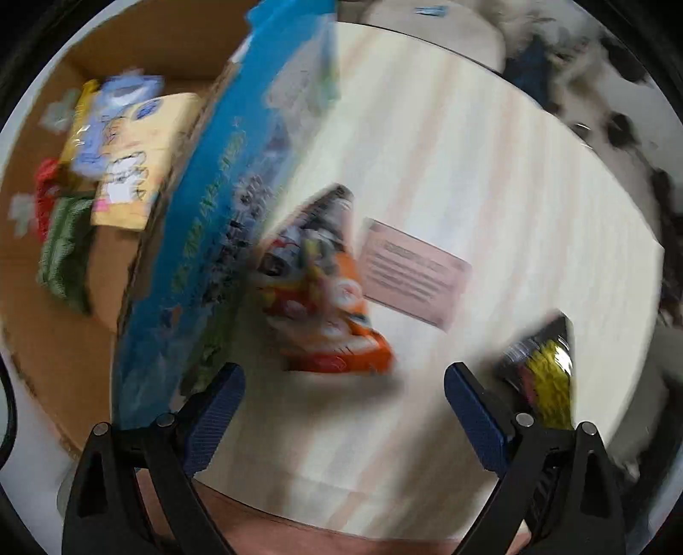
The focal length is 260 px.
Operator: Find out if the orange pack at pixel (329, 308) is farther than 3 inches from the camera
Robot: Yes.
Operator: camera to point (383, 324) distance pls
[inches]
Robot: 6.4 inches.
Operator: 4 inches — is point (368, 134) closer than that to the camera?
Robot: No.
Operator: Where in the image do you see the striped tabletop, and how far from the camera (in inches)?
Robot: (491, 171), 6.2 inches
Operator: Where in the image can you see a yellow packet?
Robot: (137, 171)
